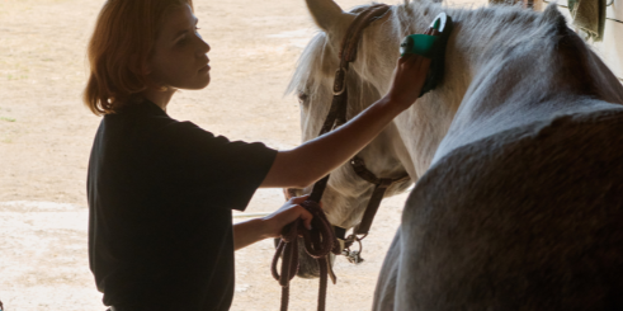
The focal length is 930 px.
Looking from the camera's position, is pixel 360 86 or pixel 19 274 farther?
pixel 19 274

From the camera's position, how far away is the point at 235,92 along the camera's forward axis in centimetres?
866

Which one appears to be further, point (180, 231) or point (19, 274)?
point (19, 274)

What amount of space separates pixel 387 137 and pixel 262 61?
24.8 ft

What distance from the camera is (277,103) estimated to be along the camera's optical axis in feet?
27.1

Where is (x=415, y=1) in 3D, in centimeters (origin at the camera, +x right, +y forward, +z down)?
(25, 224, -37)

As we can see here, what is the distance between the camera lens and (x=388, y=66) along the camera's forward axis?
7.36 ft

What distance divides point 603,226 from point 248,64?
8.85 m

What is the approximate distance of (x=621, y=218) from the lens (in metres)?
1.02

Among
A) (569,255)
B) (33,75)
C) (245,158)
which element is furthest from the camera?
(33,75)

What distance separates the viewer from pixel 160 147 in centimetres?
179

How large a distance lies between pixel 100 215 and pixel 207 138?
275 mm

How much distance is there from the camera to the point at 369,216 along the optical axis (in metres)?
2.54

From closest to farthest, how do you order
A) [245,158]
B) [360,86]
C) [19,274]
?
[245,158] → [360,86] → [19,274]

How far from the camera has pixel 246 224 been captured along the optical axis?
2.15 m

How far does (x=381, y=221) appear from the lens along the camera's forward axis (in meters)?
6.03

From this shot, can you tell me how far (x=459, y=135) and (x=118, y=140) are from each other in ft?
2.18

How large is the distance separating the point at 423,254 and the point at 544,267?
20 cm

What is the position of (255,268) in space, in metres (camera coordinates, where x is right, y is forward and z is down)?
(-0.32, 5.40, 0.66)

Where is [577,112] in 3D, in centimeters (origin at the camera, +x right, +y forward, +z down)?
(35, 121, -6)

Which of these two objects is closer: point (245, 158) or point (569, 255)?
point (569, 255)

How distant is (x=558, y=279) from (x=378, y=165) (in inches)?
57.1

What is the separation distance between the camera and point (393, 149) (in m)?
2.40
